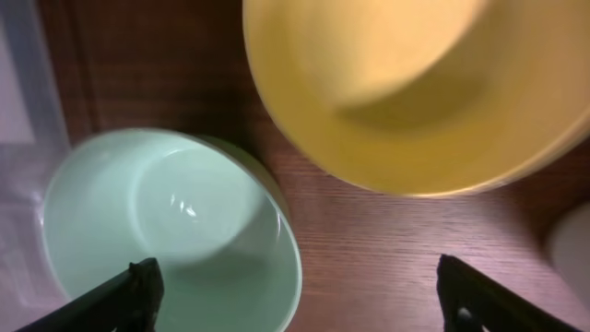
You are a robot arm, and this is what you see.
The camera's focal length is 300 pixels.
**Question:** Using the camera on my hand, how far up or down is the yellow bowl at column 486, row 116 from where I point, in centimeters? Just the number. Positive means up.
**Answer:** 3.7

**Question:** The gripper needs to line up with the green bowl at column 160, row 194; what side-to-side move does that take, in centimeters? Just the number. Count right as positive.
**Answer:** -7.6

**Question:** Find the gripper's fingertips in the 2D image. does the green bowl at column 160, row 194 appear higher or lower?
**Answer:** higher

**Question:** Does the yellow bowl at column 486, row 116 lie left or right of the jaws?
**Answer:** right

